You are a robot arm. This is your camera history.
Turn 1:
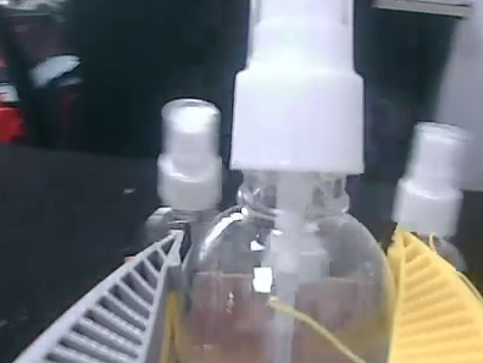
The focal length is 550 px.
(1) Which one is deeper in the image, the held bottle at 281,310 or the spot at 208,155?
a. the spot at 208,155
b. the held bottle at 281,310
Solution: a
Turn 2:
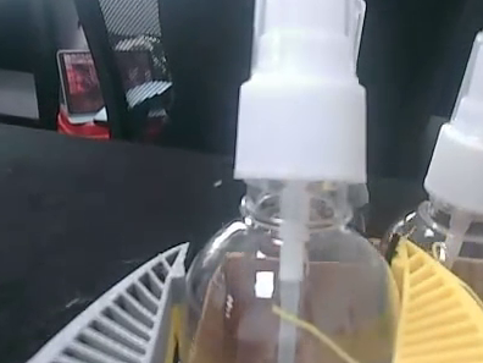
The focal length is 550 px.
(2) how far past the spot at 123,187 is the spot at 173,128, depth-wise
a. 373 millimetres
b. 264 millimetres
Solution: a
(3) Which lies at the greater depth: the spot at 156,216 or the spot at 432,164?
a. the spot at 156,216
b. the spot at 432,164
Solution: a
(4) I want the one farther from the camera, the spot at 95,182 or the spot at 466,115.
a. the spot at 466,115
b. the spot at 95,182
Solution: b
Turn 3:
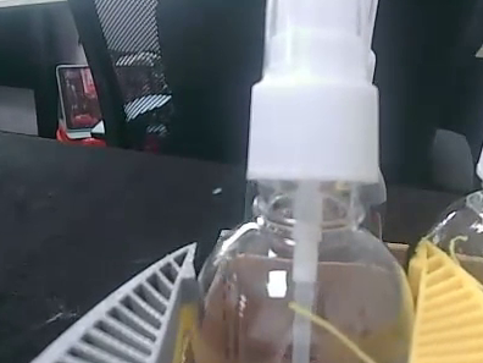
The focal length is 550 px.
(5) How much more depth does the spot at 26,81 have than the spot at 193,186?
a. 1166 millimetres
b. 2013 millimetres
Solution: b
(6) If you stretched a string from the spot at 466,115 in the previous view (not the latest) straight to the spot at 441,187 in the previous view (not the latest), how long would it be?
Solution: 19 millimetres
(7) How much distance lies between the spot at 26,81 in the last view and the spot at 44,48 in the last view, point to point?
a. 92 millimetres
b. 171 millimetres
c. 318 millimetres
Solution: b
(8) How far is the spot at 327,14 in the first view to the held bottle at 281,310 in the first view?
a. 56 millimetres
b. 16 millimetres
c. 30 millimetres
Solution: a
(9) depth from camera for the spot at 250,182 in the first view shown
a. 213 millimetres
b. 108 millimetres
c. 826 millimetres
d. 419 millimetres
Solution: b
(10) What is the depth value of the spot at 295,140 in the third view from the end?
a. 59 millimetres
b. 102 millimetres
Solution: b
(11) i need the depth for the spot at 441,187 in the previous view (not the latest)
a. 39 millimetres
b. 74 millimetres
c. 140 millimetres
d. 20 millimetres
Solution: c
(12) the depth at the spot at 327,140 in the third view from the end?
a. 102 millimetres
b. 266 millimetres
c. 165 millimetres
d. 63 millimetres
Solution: a
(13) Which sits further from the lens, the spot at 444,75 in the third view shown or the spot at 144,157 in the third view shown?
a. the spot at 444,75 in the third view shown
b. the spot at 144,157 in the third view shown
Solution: a
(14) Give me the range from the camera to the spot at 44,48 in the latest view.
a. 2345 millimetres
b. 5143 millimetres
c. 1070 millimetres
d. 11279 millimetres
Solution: a
